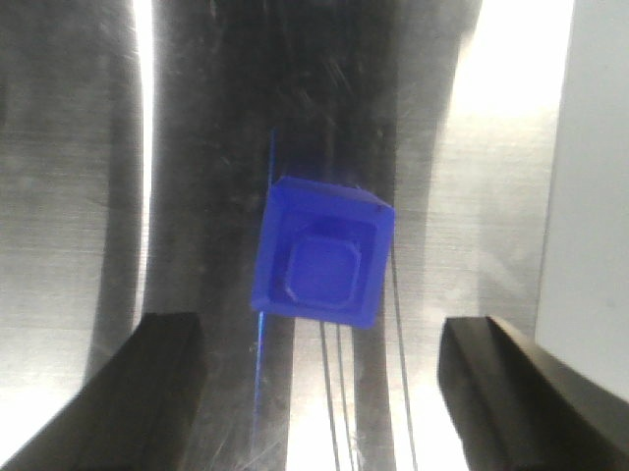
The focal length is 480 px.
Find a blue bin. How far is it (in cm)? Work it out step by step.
Position in the image: (326, 235)
Edge pixels: (259, 241), (385, 263)
Apparent size = √((385 - 259)² + (263 - 241)²) = 128 px
Real size ≈ 4.6 cm
Depth = focal length · real size / apparent size = 480 · 4.6 / 128 = 17.2 cm
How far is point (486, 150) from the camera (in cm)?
23.7
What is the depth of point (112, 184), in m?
0.23
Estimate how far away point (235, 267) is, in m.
0.24
